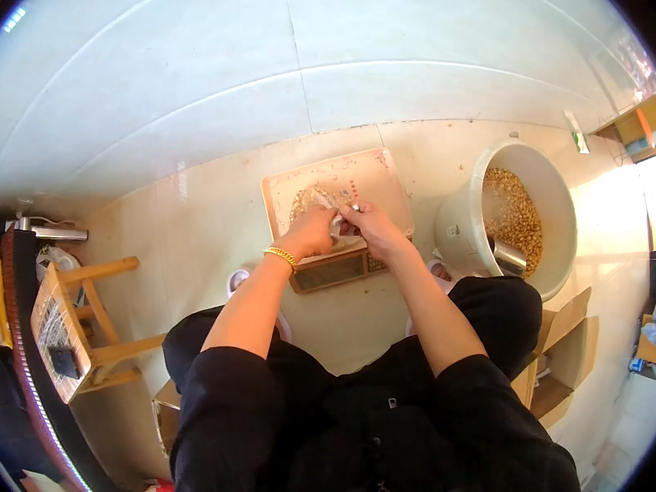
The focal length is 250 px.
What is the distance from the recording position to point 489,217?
536mm

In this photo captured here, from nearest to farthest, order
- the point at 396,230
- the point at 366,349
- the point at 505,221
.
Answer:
the point at 396,230
the point at 505,221
the point at 366,349

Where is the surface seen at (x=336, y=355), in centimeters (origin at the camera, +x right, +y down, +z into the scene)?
(2.8, 32.1, 69.6)

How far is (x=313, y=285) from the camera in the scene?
2.221 ft

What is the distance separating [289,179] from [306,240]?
30.2 cm

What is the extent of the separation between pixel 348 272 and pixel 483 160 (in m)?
0.43

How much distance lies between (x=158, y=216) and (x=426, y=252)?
88.4 cm

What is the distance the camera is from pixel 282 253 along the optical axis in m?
0.31

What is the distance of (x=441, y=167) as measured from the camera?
0.71 meters

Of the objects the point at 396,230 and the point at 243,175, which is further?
the point at 243,175

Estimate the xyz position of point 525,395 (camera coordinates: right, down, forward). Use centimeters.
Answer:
(42.7, 31.1, 34.2)

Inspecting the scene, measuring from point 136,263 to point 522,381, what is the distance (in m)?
1.10

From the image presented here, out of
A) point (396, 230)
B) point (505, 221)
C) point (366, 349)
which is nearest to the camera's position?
point (396, 230)

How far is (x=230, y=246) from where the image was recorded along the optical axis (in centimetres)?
71.7

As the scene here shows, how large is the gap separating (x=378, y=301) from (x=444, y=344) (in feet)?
1.30

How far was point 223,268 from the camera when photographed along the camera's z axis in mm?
708

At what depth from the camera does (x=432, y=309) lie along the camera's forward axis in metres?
0.32

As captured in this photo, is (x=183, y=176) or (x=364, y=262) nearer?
(x=364, y=262)

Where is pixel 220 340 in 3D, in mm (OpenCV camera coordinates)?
(-104, 92, 219)

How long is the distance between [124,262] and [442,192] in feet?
3.44

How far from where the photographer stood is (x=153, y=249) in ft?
2.38

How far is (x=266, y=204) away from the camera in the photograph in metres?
0.60
